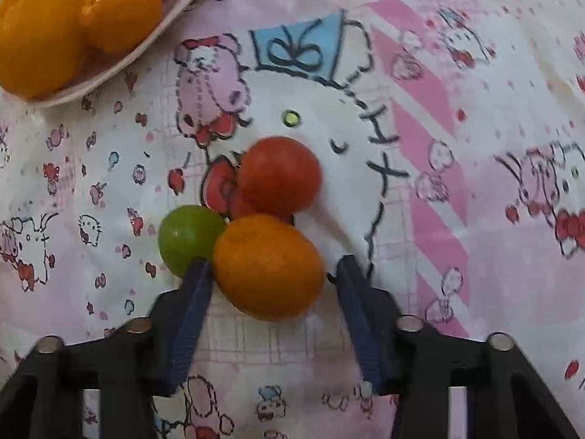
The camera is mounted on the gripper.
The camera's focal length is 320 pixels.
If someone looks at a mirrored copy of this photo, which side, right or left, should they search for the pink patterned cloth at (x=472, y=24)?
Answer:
left
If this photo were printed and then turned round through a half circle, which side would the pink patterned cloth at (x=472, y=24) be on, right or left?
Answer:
left
